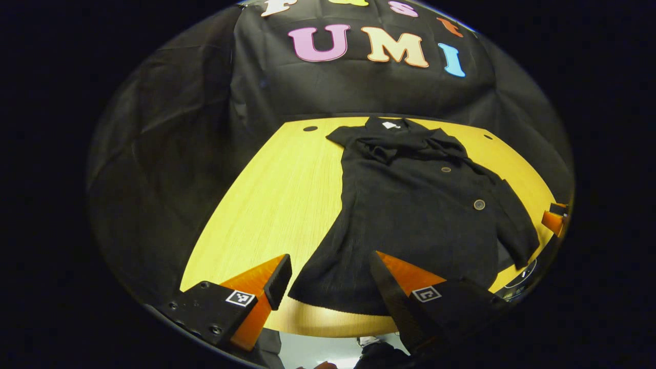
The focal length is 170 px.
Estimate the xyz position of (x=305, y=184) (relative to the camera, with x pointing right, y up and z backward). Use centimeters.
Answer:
(-4.0, 0.4, -28.8)

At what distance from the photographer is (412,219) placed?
195mm

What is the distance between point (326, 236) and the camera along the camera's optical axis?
0.626 feet

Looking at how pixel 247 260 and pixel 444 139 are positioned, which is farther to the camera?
pixel 444 139

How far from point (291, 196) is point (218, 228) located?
144 millimetres

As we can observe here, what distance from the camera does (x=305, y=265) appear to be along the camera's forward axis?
0.534 feet

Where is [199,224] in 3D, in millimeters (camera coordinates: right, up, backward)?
(-416, -139, -392)

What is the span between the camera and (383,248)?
17.0 centimetres

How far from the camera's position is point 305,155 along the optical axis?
376mm

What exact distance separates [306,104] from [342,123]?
339 mm

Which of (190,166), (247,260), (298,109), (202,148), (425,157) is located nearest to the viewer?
(247,260)

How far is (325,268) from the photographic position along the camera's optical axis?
157 mm

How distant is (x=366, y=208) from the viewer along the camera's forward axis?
22.3cm

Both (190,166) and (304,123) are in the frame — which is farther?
(304,123)

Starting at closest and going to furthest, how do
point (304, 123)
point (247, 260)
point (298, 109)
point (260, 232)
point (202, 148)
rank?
point (247, 260), point (260, 232), point (202, 148), point (304, 123), point (298, 109)

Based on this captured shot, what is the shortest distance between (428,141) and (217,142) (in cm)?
72.3

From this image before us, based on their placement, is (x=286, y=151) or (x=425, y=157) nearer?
(x=425, y=157)

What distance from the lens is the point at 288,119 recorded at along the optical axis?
2.660 feet

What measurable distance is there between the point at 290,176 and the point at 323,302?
254mm

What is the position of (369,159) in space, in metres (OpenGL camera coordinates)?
(0.082, 0.060, -0.309)

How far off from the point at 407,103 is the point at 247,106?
0.851 m

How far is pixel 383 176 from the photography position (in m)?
0.270

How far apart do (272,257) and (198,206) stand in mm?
418
